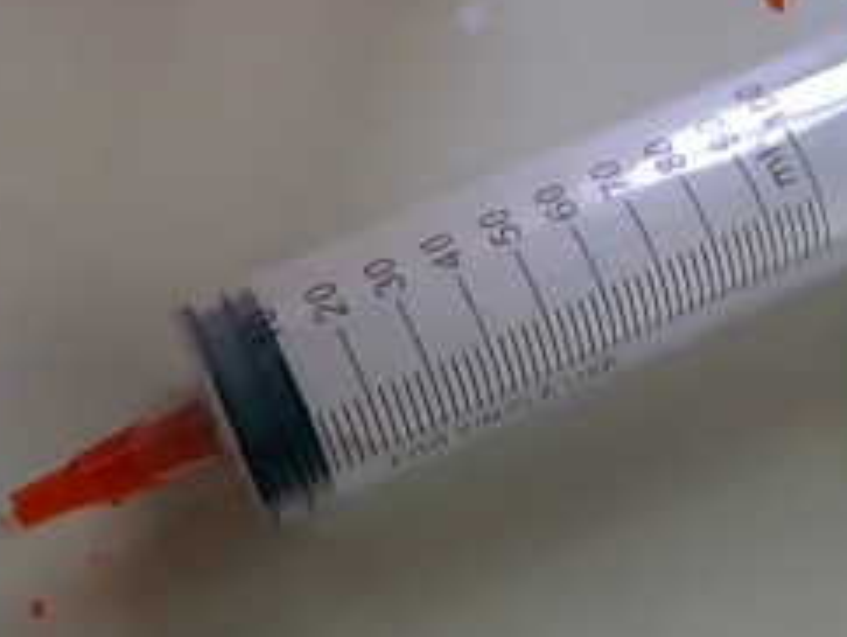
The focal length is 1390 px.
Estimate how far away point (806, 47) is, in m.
0.26
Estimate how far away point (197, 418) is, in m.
0.22
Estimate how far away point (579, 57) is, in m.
0.26
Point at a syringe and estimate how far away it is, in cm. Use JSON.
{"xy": [558, 274], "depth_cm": 21.5}
